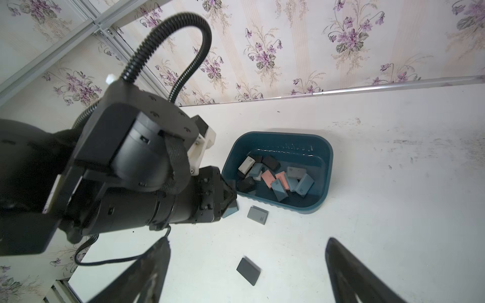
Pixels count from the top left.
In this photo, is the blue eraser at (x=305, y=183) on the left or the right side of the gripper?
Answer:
right
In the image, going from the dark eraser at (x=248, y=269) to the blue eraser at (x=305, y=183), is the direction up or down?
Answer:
up
